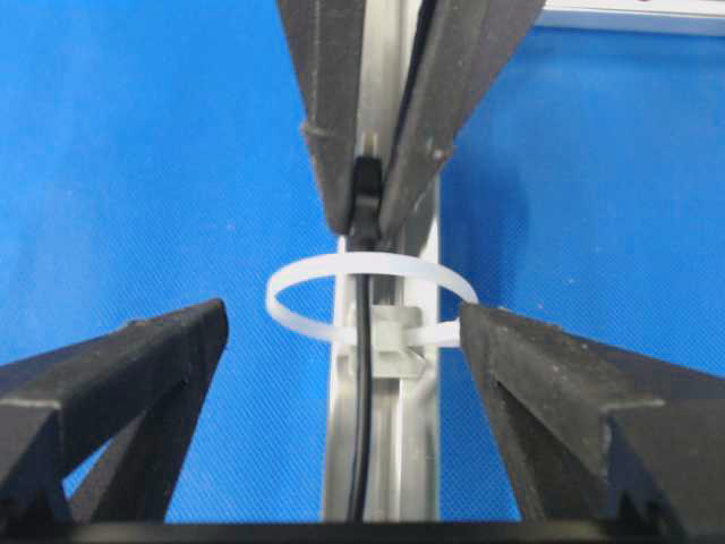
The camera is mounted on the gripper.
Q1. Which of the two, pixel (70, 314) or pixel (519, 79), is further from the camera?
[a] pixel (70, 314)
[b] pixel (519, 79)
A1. [b] pixel (519, 79)

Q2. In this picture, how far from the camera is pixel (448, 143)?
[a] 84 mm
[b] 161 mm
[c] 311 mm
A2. [b] 161 mm

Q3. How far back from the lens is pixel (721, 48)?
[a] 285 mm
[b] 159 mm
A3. [a] 285 mm

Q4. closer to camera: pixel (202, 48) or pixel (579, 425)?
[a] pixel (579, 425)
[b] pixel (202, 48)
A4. [a] pixel (579, 425)

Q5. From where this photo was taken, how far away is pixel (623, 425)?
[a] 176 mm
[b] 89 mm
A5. [b] 89 mm

